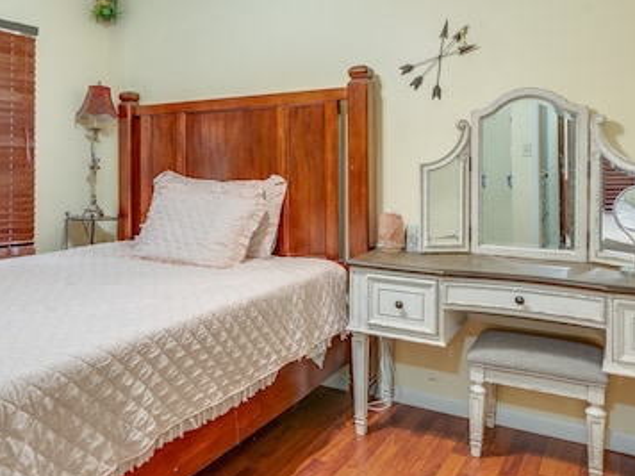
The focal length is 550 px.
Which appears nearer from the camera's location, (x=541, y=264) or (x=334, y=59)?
(x=541, y=264)

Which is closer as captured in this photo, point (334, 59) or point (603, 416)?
point (603, 416)

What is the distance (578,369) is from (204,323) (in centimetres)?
139

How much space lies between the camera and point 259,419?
2230 mm

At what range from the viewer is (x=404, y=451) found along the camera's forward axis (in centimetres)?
244

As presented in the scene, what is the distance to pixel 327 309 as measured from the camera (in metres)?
2.58

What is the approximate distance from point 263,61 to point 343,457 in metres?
2.06

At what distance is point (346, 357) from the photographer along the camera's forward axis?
9.56 ft

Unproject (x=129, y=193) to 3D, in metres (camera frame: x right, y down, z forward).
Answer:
(-1.19, -0.28, 3.35)

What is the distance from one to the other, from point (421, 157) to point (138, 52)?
79.7 inches

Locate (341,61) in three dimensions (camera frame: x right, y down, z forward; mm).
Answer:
(123, -946, 2872)

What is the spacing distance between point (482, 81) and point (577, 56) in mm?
384

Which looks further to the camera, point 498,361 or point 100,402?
point 498,361

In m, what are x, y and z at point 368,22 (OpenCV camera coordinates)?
(0.26, -1.12, 2.78)

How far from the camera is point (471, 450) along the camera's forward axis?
2443 mm

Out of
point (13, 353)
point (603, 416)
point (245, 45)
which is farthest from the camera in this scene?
point (245, 45)

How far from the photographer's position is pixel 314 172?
2.88 metres

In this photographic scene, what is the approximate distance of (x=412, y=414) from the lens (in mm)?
2810

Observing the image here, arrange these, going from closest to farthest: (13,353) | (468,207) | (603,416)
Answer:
(13,353)
(603,416)
(468,207)

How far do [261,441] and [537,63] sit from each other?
204 cm

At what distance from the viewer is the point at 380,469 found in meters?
2.30

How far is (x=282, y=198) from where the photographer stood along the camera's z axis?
2.94 m

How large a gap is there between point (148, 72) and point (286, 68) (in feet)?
3.38
